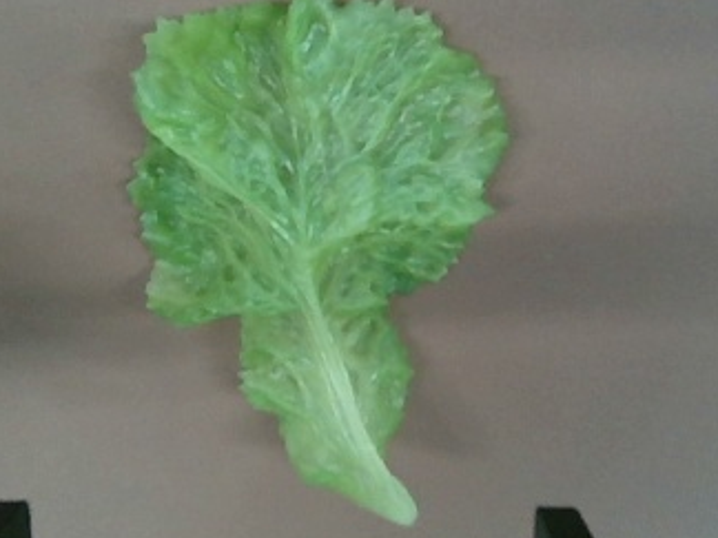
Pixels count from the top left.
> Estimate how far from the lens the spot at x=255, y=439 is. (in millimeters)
324 millimeters
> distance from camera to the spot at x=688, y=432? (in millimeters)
328 millimeters
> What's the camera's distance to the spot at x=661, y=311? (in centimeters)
30 centimeters
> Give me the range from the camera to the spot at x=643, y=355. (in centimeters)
31 centimeters
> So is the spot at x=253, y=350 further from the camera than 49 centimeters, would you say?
no
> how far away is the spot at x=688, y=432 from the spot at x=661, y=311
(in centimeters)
6 centimeters
